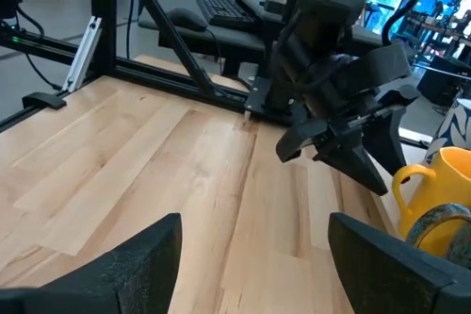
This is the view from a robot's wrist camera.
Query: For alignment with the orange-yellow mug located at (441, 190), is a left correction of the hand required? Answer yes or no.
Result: No
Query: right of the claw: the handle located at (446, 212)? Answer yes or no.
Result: Yes
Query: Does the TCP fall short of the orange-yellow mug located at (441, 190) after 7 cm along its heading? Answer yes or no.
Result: Yes
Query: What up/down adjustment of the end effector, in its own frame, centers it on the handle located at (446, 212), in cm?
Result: Down 4.9 cm
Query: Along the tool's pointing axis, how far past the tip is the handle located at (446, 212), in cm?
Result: About 10.0 cm
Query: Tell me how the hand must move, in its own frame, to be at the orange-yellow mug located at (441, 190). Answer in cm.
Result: Right 19.7 cm, then down 6.6 cm, then forward 17.9 cm
